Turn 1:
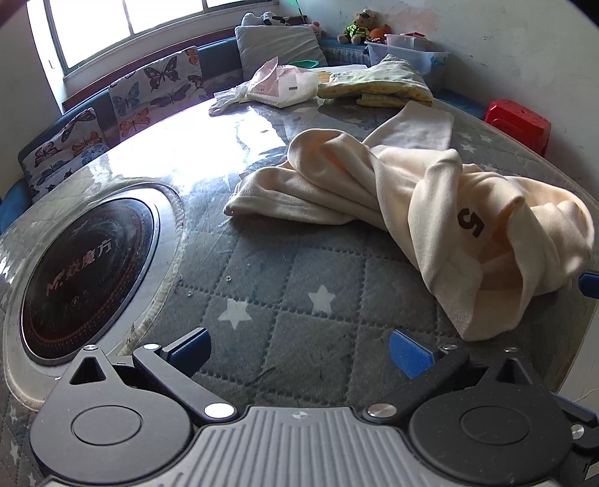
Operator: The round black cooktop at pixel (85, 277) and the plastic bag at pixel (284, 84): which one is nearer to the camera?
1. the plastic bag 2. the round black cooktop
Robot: 2
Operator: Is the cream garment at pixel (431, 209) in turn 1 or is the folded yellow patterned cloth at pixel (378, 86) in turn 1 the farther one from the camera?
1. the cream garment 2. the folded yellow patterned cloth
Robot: 2
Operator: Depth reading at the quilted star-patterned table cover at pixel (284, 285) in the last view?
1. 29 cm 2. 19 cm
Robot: 2
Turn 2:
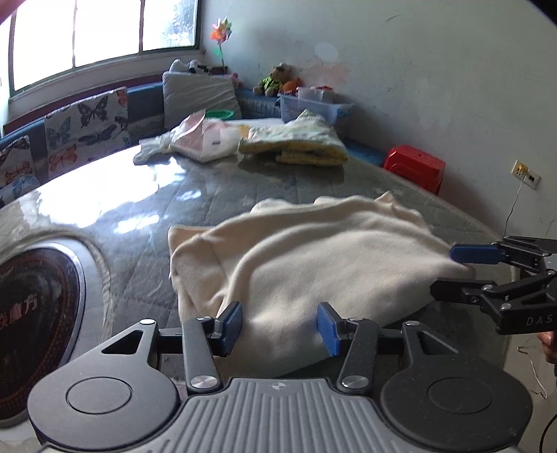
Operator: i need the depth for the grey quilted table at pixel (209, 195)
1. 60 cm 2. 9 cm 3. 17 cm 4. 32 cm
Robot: 4
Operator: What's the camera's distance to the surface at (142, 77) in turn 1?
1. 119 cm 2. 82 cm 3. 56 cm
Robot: 1
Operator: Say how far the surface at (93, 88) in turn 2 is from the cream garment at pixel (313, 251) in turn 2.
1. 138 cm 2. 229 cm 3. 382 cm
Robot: 2
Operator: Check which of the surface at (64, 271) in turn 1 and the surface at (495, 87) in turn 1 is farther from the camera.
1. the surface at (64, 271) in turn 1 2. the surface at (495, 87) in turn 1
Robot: 2
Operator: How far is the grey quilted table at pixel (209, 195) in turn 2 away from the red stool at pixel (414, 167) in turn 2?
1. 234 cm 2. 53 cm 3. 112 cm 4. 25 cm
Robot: 3
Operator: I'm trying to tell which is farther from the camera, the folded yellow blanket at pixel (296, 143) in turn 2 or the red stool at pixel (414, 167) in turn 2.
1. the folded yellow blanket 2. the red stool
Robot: 2
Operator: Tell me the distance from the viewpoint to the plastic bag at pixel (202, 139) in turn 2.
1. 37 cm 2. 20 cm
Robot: 1
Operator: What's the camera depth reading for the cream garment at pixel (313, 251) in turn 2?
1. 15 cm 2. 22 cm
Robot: 2
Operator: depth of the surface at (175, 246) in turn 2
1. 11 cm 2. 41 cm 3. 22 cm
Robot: 3
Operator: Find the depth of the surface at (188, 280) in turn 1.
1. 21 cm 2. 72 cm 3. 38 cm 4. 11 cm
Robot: 1
